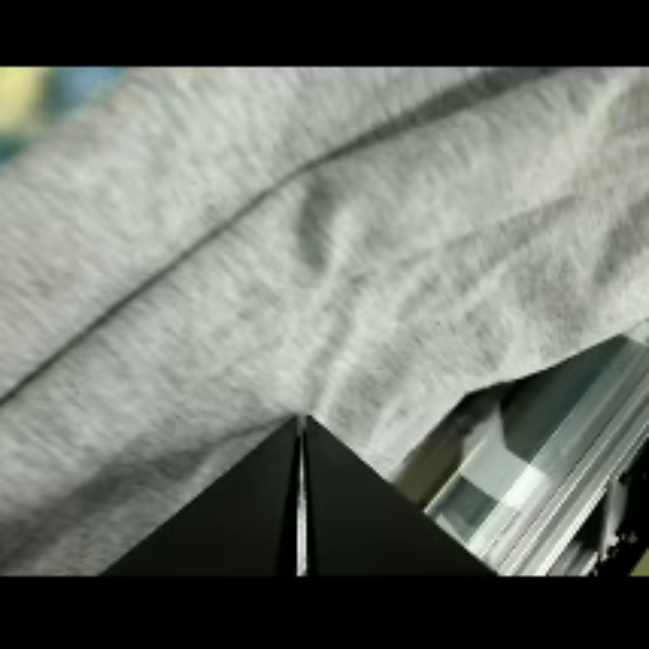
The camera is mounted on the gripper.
Estimate how far from the lens point column 565, row 498 is. Tell me briefly.
=> About 460 mm.
Report the depth value at point column 556, row 529. Tell me briefly.
=> Depth: 452 mm.
Is point column 614, row 541 nearer the camera than point column 556, row 544 is?
=> No
So how far is point column 608, row 535 from point column 556, row 544? Answer in a sentence.
=> It comes to 113 mm.
Guess how far point column 556, row 517 is from the lens. Answer in a sentence.
=> Point column 556, row 517 sits about 457 mm away.
In this photo, does point column 608, row 535 lie less than 400 mm from the point the shot was taken from?
=> No
